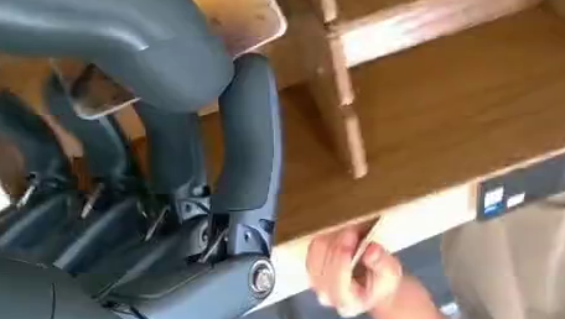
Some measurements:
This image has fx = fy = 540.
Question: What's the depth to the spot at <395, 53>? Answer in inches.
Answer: Around 8.8 in.

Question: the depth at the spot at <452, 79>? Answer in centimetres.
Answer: Around 21.0 cm.

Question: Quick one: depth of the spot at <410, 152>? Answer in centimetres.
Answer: Around 19.6 cm.

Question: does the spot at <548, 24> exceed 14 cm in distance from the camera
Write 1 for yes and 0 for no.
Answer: 1

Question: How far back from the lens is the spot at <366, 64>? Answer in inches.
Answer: Around 8.8 in.

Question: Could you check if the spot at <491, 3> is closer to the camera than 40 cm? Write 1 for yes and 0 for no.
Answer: 1

